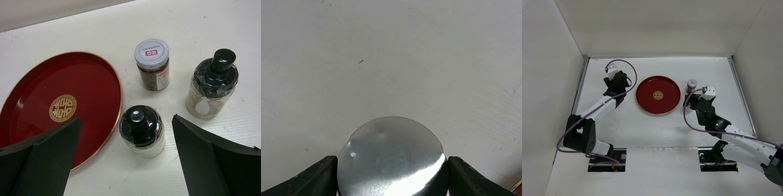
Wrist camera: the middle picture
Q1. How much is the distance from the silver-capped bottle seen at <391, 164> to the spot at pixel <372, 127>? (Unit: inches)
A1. 0.8 in

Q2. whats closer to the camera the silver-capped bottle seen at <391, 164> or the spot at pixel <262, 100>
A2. The silver-capped bottle seen at <391, 164>

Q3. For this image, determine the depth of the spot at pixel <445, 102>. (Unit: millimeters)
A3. 314 mm

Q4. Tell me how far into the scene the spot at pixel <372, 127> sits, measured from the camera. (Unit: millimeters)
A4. 141 mm

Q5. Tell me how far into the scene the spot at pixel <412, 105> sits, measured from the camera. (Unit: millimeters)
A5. 310 mm

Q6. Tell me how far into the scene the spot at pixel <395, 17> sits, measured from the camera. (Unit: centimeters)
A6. 35.0 cm

